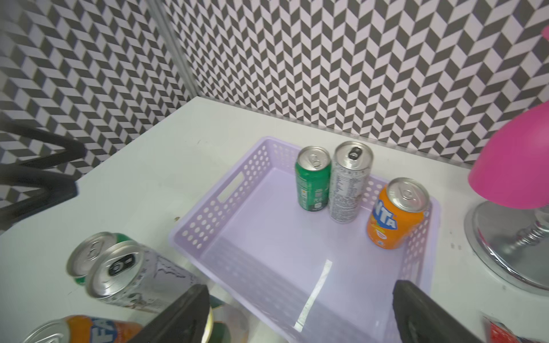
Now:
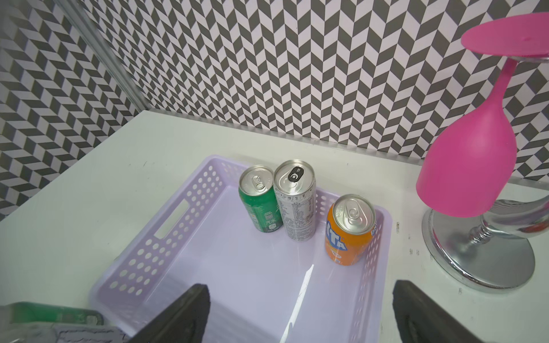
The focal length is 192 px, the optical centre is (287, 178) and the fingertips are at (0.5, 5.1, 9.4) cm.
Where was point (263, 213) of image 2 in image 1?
[314, 190]
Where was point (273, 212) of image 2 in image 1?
[323, 191]
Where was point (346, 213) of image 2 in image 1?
[399, 194]
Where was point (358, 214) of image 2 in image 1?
[412, 195]
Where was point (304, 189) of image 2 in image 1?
[363, 167]
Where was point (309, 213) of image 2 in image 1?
[360, 193]
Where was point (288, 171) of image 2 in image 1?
[348, 150]
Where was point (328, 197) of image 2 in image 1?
[376, 183]
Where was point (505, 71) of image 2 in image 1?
out of view
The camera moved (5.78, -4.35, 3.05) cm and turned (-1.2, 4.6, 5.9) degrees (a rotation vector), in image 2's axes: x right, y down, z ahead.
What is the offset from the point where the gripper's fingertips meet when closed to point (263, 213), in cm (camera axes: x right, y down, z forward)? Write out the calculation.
Same point in image 1: (314, 190)
Lens distortion: small
Without the rotation = (314, 190) rotated by (1.2, -4.6, -5.9) degrees = (299, 184)
Shift in x = 299 - 263 = 36 px
Pixels from centre = 299 - 287 = 12 px
Depth = (focal length × move right - pixels from centre × move ahead) / shift = (192 × 5.78 - 12 × 3.05) / 36 = (1109.76 - 36.6) / 36 = 1073.16 / 36 = 29.8 cm
Right of the camera ≈ -3.7 cm
Down from the camera ≈ 5.1 cm
Offset = (right, down, depth) - fingertips = (-3.7, 5.1, 29.8) - (0.5, 5.1, 9.4) = (-4.2, 0.0, 20.4) cm
Would the fingertips close on that exact spot? no
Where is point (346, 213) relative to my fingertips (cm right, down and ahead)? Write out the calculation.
Same point in image 1: (399, 194)
Lens distortion: small
Without the rotation = (399, 194) rotated by (1.2, -4.6, -5.9) degrees = (380, 179)
Shift in x = 380 - 346 = 34 px
Pixels from centre = 380 - 287 = 93 px
Depth = (focal length × move right - pixels from centre × move ahead) / shift = (192 × 5.78 - 93 × 3.05) / 34 = (1109.76 - 283.65) / 34 = 826.11 / 34 = 24.3 cm
Right of the camera ≈ 7.4 cm
Down from the camera ≈ 4.1 cm
Offset = (right, down, depth) - fingertips = (7.4, 4.1, 24.3) - (0.5, 5.1, 9.4) = (6.9, -1.0, 14.9) cm
Would the fingertips close on that exact spot? no
